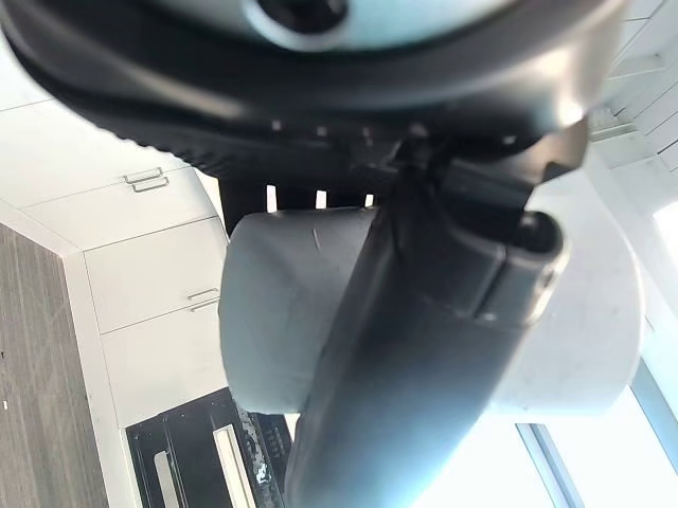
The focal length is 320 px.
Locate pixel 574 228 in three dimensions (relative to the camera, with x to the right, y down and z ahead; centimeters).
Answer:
(7.2, -1.3, 10.6)

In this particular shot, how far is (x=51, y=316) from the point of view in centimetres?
130.9

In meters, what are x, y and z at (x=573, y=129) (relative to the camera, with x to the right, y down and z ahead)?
(0.041, -0.026, 0.061)

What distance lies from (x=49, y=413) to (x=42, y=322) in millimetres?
355

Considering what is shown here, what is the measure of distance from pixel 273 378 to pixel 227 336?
0.023 m

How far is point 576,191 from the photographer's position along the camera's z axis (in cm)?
11.6

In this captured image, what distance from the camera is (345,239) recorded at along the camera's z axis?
108 mm

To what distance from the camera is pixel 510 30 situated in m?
0.046

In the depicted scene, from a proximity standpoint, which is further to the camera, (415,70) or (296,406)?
(296,406)

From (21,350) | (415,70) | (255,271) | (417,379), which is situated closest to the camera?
(415,70)

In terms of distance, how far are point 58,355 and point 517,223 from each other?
1747 millimetres

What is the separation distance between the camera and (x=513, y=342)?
6.6 cm

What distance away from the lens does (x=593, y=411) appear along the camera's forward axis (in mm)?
106

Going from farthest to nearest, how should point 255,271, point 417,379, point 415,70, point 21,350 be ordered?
point 21,350, point 255,271, point 417,379, point 415,70

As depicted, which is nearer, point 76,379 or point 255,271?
point 255,271

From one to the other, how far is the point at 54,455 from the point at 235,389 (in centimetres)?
149.0

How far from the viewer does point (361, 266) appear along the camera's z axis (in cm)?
6.9

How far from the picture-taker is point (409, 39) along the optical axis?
0.154ft

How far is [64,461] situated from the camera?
3.623ft

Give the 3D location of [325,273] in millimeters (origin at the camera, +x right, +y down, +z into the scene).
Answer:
(-9, 2, 101)

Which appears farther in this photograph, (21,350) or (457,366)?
(21,350)

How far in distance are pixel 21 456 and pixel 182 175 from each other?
1.102 m

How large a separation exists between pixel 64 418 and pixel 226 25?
1.654 meters
